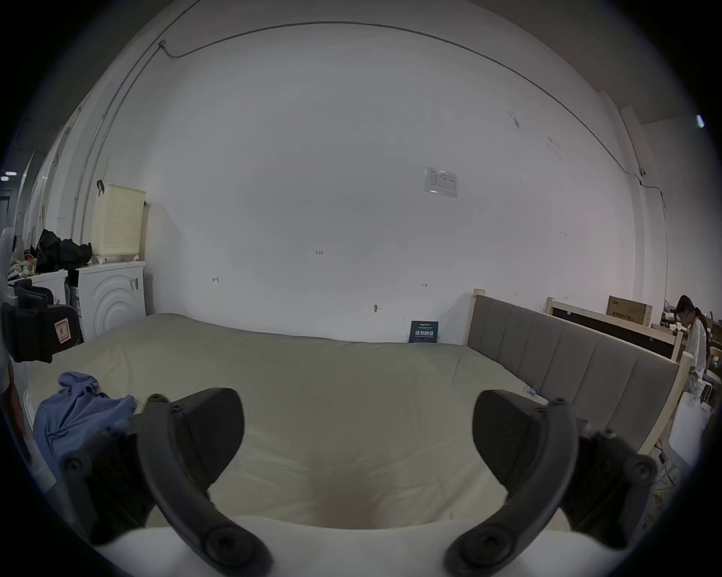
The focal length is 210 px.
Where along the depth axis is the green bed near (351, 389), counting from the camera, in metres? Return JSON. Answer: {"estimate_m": 0.672}
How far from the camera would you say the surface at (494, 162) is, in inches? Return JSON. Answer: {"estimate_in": 44.9}
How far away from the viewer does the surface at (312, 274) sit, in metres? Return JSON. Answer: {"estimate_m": 1.150}
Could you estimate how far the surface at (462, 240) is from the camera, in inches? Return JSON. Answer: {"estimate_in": 47.0}
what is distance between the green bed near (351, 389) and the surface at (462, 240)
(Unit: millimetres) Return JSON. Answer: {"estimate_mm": 1050}
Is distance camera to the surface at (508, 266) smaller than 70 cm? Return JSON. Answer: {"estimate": false}
